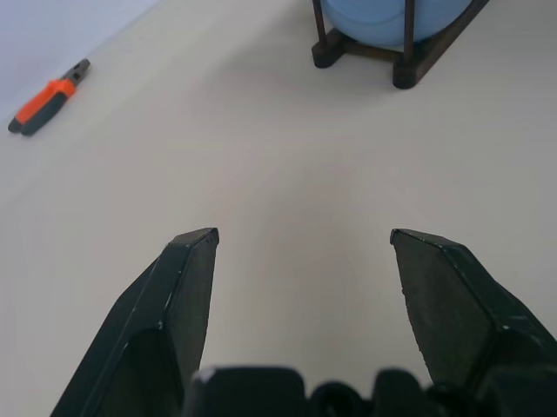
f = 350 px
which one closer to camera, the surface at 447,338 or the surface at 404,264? the surface at 447,338
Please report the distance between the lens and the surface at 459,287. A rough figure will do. about 69 millimetres
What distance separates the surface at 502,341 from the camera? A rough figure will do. about 60 millimetres
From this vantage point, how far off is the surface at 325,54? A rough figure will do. about 321 millimetres
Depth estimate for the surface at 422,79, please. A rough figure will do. about 290 millimetres
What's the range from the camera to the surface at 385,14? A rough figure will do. about 262 millimetres
